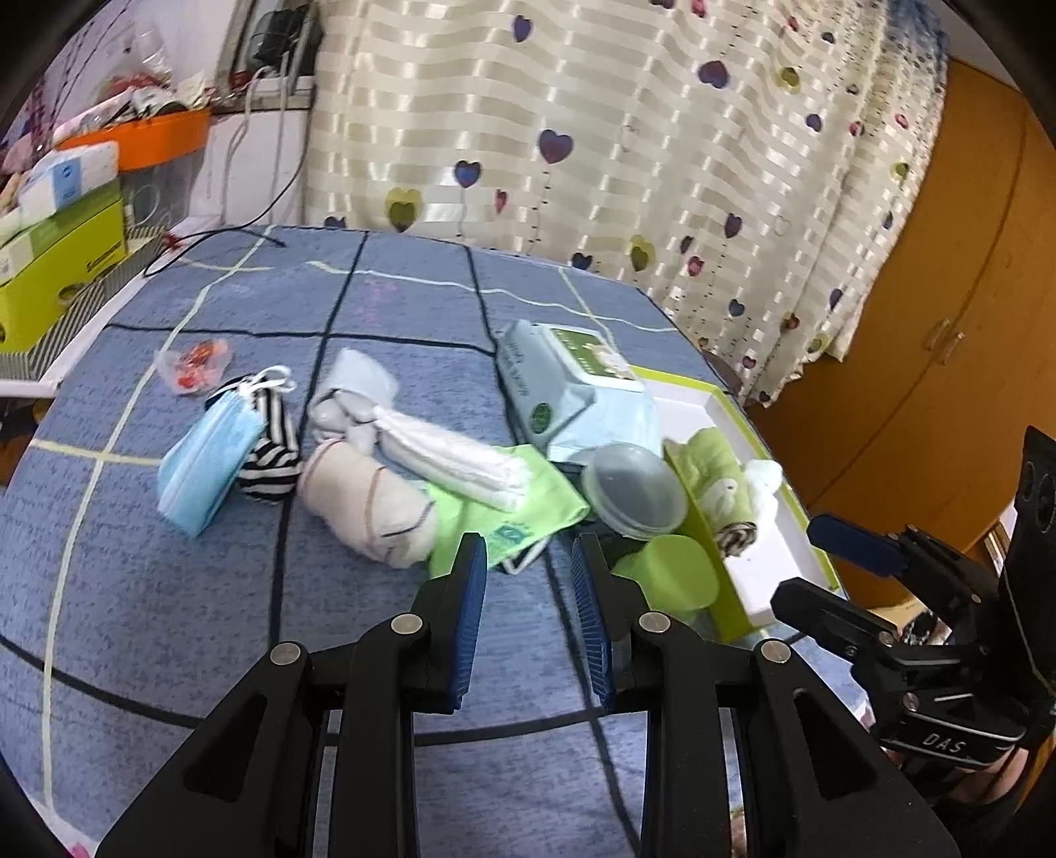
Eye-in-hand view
Prompt: If the camera were pointing due north, would the rolled sock at pixel 363,508 be east or west of the wipes pack?
Response: west

Prompt: Measured horizontally, which is nearer the right border of the photo: the wipes pack or the rolled sock at pixel 363,508?
Response: the wipes pack

Prompt: Someone facing the camera is told to glance toward the blue mask. With 12 o'clock straight ahead, should they glance nearer 9 o'clock or 3 o'clock?
Response: 3 o'clock

Prompt: As a diptych made by cutting this image in two, which panel shows the blue mask, right or left?
Response: left

